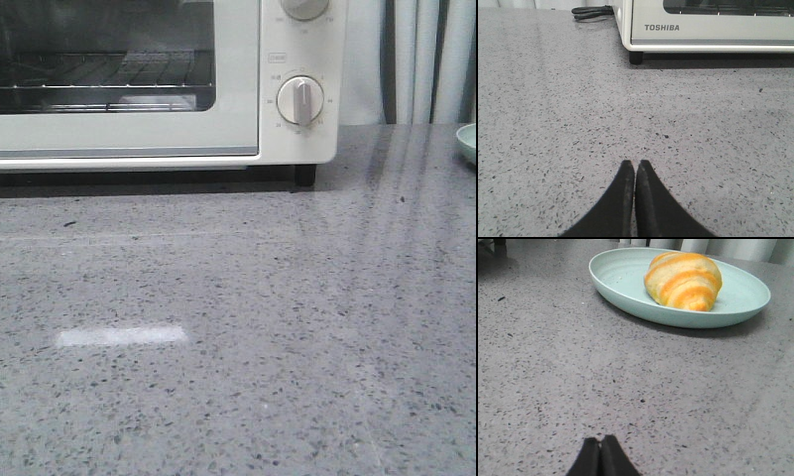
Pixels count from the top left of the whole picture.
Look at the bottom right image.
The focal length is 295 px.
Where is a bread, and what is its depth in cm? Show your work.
Position in the image: (684, 281)
Edge pixels: (645, 274), (721, 286)
Size in the image = sqrt((721 - 645)**2 + (286 - 274)**2) = 77 px
Actual size ~ 8.2 cm
Distance = focal length * actual size / size in the image = 295 * 8.2 / 77 = 31.4 cm
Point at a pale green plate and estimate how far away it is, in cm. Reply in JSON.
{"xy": [618, 284], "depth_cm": 36.4}
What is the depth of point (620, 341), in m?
0.263
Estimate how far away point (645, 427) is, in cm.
18.4
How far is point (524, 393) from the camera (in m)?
0.197
